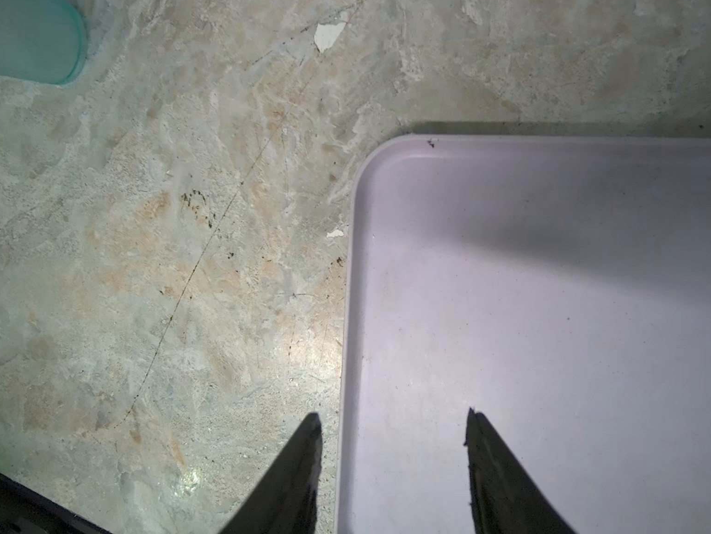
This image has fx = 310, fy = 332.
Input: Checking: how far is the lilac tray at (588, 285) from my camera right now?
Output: roughly 16.5cm
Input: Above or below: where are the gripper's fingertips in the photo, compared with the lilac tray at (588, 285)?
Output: below
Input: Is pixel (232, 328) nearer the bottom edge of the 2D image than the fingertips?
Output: no
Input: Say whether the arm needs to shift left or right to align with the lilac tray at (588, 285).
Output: right
